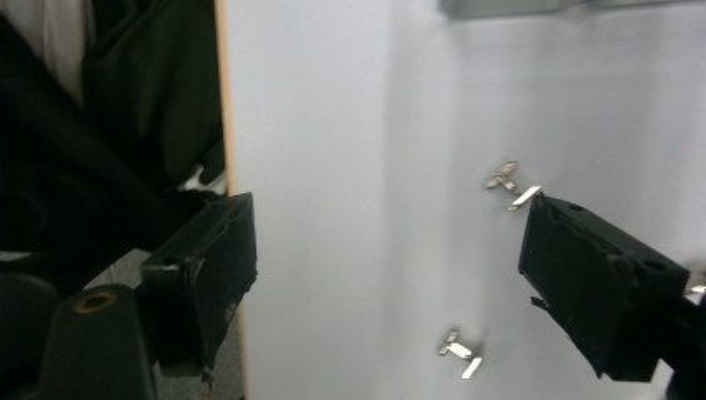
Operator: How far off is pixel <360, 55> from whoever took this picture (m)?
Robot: About 0.179 meters from the camera.
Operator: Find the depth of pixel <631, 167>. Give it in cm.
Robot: About 16.7 centimeters from the camera.
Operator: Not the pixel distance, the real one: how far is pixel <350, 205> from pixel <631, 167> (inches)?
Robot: About 5.3 inches.
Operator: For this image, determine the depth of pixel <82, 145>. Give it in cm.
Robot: Estimated at 22.9 centimeters.
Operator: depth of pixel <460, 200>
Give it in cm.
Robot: It's about 18.3 centimeters away.
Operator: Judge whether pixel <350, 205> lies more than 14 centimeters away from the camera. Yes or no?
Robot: yes
